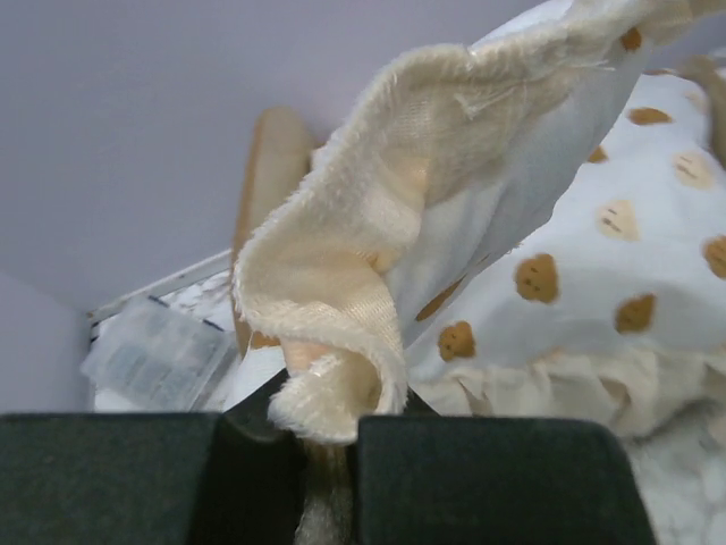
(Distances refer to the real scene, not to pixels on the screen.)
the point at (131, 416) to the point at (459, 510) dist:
0.025 m
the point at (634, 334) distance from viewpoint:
0.358 m
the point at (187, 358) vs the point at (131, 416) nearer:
The point at (131, 416)
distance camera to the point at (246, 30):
0.480 m
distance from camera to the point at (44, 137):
0.510 m
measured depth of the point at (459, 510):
0.029 m
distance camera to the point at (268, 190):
0.439 m
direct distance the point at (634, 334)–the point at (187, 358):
0.545 m
